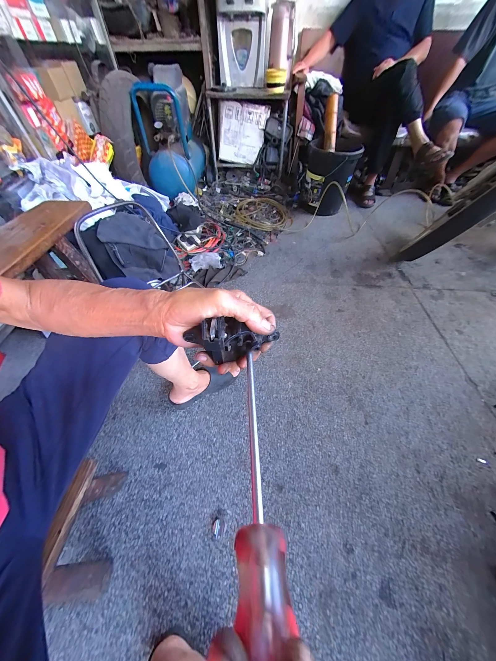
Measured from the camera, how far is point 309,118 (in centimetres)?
133.5

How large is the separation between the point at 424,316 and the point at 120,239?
125.1cm

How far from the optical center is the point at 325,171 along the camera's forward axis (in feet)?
3.96

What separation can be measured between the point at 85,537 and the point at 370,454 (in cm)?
71.6

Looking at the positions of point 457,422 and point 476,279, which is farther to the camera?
point 476,279

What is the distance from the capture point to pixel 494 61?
1.44 metres

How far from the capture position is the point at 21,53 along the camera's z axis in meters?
0.72

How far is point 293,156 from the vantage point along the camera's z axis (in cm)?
151.1

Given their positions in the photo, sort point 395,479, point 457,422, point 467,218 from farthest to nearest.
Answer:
point 467,218 > point 457,422 > point 395,479

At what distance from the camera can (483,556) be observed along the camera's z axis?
0.45 meters

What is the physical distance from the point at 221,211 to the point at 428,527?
1531 millimetres

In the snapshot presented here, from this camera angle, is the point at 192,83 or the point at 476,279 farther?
the point at 192,83

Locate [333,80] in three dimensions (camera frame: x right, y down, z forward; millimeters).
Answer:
(529, -1542, 1307)

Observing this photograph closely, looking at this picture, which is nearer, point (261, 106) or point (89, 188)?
point (89, 188)

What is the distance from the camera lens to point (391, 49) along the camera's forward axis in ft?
3.70

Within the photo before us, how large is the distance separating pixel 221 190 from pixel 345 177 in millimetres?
800

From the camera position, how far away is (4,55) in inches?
26.84

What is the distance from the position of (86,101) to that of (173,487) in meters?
1.64

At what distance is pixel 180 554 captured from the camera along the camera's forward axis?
0.46m

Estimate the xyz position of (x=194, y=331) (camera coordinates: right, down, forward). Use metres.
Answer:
(-0.056, 0.001, 0.221)

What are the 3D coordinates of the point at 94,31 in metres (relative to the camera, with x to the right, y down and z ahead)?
(-0.737, -1.440, 1.018)

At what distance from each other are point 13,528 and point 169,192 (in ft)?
4.82

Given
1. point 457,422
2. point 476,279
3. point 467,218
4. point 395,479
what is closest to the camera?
point 395,479
